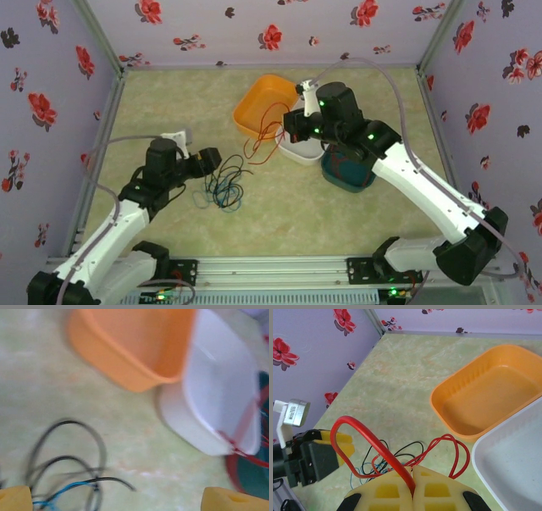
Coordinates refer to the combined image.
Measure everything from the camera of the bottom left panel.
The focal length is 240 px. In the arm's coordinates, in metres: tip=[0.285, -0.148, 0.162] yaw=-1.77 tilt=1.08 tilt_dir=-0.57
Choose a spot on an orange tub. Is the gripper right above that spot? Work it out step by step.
Orange tub: at (132, 318)
Going straight down, the gripper lands at: (21, 503)
Error right in the picture: about 0.120 m
Error up in the picture: about 0.288 m
Picture right, in the arm's axes = (cos(yaw), sin(yaw)) = (cos(-1.77), sin(-1.77)) = (-0.198, -0.980)
Picture up, in the arm's axes = (-sin(yaw), cos(yaw)) = (0.980, -0.198)
Move = error right * picture right + error up * picture up = 0.120 * (-0.198, -0.980) + 0.288 * (0.980, -0.198) = (0.258, -0.175) m
Goal = tip + move = (0.285, -0.148) + (0.258, -0.175) = (0.543, -0.323) m
Distance to move = sqrt(0.258^2 + (-0.175)^2) = 0.312 m
Lined up (within 0.02 m)? 0.312 >= 0.02, so no
